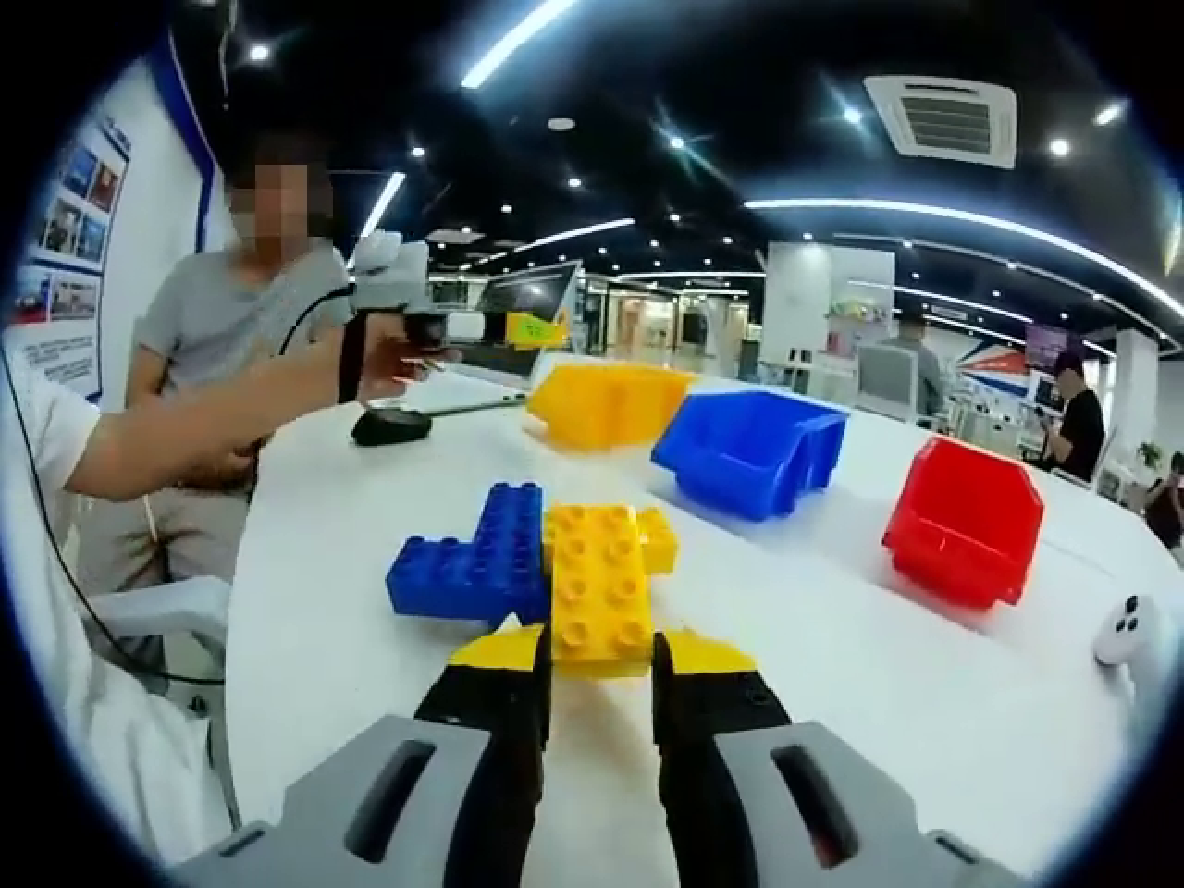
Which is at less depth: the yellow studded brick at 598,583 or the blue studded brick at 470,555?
yellow studded brick
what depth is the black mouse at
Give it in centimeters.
39.6
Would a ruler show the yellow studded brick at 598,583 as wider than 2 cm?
Yes.
